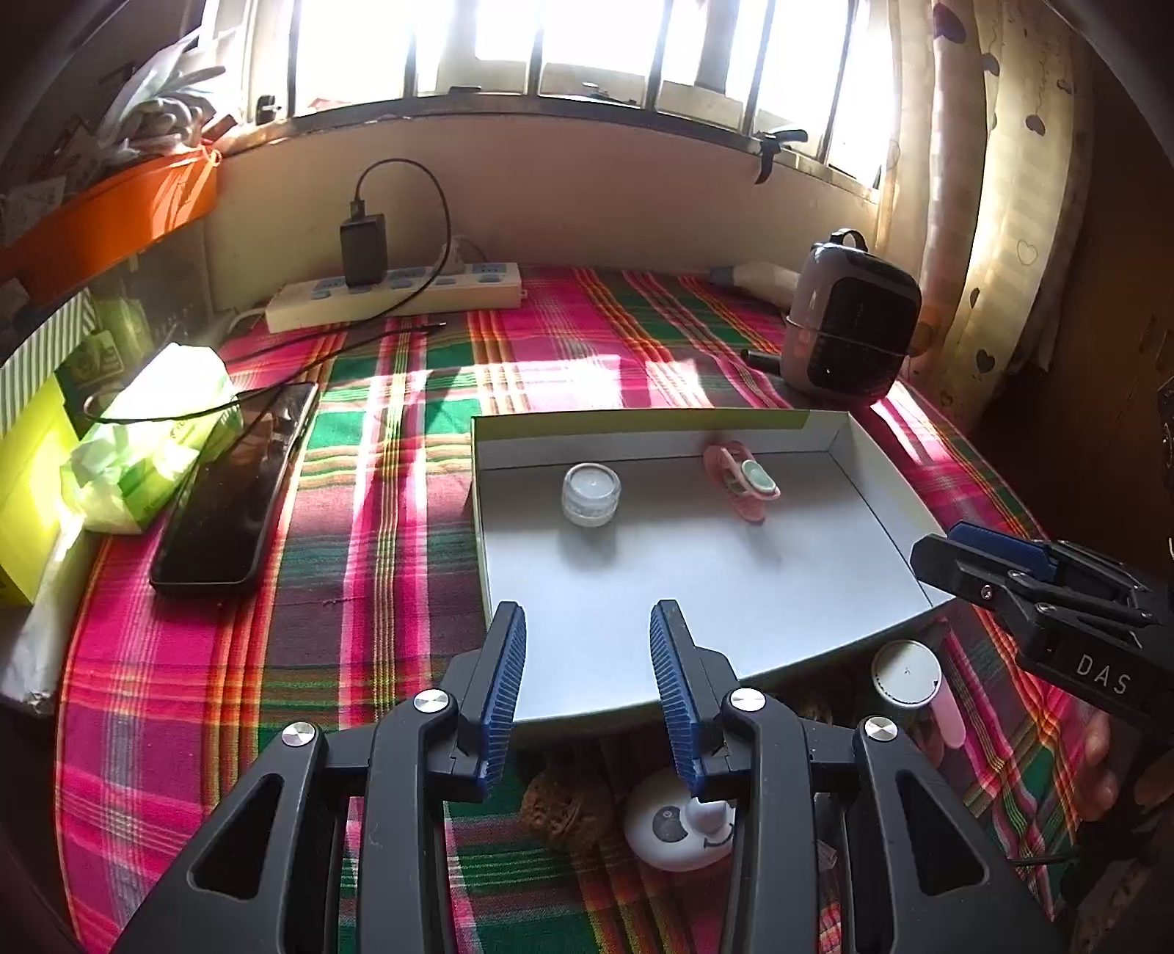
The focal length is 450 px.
Between the shallow box and the small jar, the nearer to the camera turns out to be the small jar.
The small jar measures 27 millimetres across.
